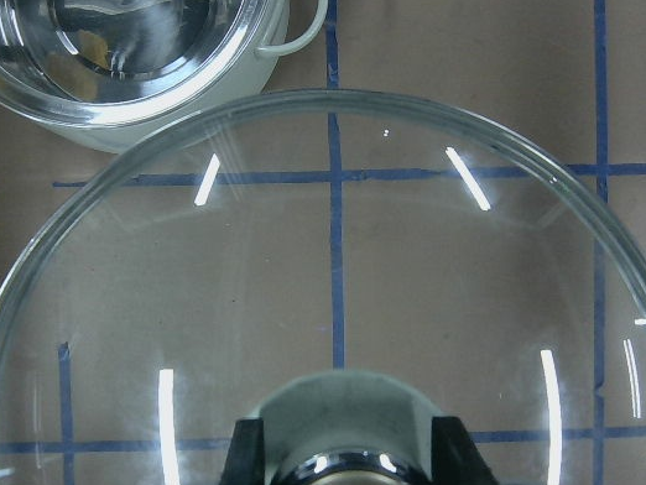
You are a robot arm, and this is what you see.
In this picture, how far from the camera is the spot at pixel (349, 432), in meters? 0.146m
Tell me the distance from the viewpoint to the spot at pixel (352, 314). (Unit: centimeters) 51.4cm
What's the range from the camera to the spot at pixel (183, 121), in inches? 7.7in
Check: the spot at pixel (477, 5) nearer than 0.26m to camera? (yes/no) No
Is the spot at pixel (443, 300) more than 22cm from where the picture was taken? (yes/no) Yes
